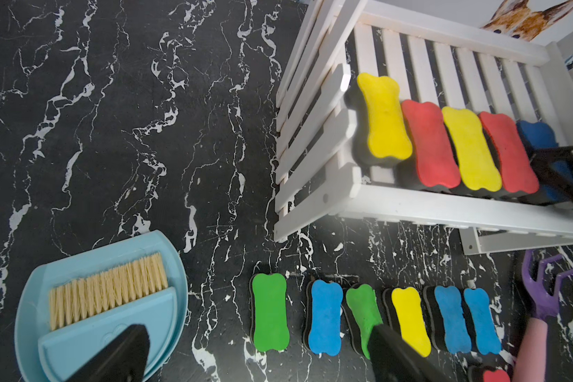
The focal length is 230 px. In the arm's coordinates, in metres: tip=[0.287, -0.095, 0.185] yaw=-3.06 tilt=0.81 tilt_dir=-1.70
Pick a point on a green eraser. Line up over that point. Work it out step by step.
Green eraser: pixel (270, 333)
Where the gripper would land: (226, 305)
Offset right in the picture ≈ 0.046 m
Offset up in the picture ≈ -0.026 m
Picture right, in the arm's axes = (cos(yaw), sin(yaw)) = (cos(-3.06), sin(-3.06)) = (-0.997, -0.082)
Picture up, in the arm's axes = (-sin(yaw), cos(yaw)) = (0.082, -0.997)
Move = offset right · picture right + offset up · picture up = 0.046 · (-0.997, -0.082) + (-0.026) · (0.082, -0.997) = (-0.048, 0.022) m
New position = tip + move = (0.287, -0.095) + (-0.048, 0.022) = (0.239, -0.073) m
Length of the move = √((-0.048)² + 0.022²) = 0.053 m
Lined up to begin with (within 0.02 m)? 0.053 ≥ 0.02, so no
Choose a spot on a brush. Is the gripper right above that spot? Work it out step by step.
Brush: pixel (82, 299)
Where the gripper would land: (226, 305)
Offset right in the picture ≈ -0.140 m
Offset up in the picture ≈ 0.008 m
Picture right, in the arm's axes = (cos(yaw), sin(yaw)) = (cos(-3.06), sin(-3.06)) = (-0.997, -0.082)
Picture up, in the arm's axes = (-sin(yaw), cos(yaw)) = (0.082, -0.997)
Move = offset right · picture right + offset up · picture up = -0.140 · (-0.997, -0.082) + 0.008 · (0.082, -0.997) = (0.140, 0.004) m
New position = tip + move = (0.287, -0.095) + (0.140, 0.004) = (0.427, -0.091) m
Length of the move = √(0.140² + 0.004²) = 0.140 m
Lined up (within 0.02 m)? 0.140 ≥ 0.02, so no
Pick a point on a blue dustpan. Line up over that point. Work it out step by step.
Blue dustpan: pixel (33, 332)
Where the gripper would land: (226, 305)
Offset right in the picture ≈ -0.174 m
Offset up in the picture ≈ -0.019 m
Picture right, in the arm's axes = (cos(yaw), sin(yaw)) = (cos(-3.06), sin(-3.06)) = (-0.997, -0.082)
Picture up, in the arm's axes = (-sin(yaw), cos(yaw)) = (0.082, -0.997)
Move = offset right · picture right + offset up · picture up = -0.174 · (-0.997, -0.082) + (-0.019) · (0.082, -0.997) = (0.172, 0.033) m
New position = tip + move = (0.287, -0.095) + (0.172, 0.033) = (0.459, -0.062) m
Length of the move = √(0.172² + 0.033²) = 0.175 m
Lined up to begin with (within 0.02 m)? 0.175 ≥ 0.02, so no
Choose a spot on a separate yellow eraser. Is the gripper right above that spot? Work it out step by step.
Separate yellow eraser: pixel (480, 175)
Where the gripper would land: (226, 305)
Offset right in the picture ≈ 0.174 m
Offset up in the picture ≈ 0.091 m
Picture right, in the arm's axes = (cos(yaw), sin(yaw)) = (cos(-3.06), sin(-3.06)) = (-0.997, -0.082)
Picture up, in the arm's axes = (-sin(yaw), cos(yaw)) = (0.082, -0.997)
Move = offset right · picture right + offset up · picture up = 0.174 · (-0.997, -0.082) + 0.091 · (0.082, -0.997) = (-0.166, -0.105) m
New position = tip + move = (0.287, -0.095) + (-0.166, -0.105) = (0.121, -0.200) m
Length of the move = √((-0.166)² + (-0.105)²) = 0.196 m
Lined up (within 0.02 m)? 0.196 ≥ 0.02, so no
